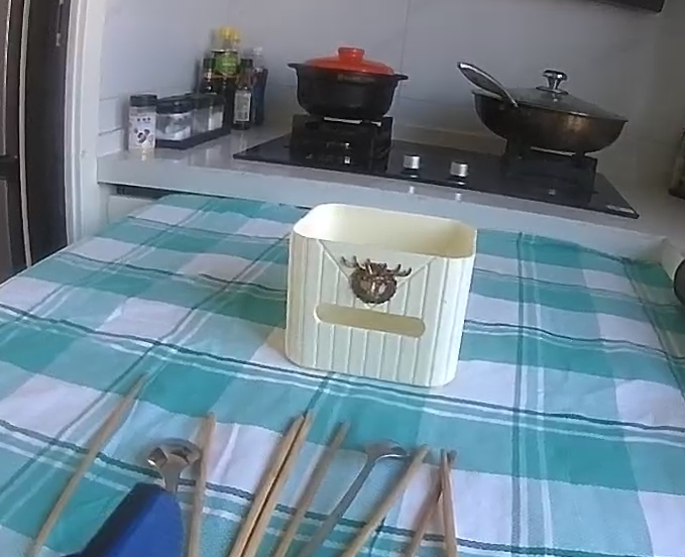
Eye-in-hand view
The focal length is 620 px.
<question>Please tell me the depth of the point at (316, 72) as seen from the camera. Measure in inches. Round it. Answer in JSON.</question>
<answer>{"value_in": 48}</answer>
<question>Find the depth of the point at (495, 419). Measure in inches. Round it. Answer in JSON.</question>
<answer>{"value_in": 20}</answer>
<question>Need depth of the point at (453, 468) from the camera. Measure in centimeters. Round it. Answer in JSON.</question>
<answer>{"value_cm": 45}</answer>
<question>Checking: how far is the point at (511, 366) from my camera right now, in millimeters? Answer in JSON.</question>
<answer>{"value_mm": 598}</answer>
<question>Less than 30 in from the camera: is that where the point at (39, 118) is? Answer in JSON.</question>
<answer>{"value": false}</answer>
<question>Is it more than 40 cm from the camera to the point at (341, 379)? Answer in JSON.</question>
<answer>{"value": true}</answer>
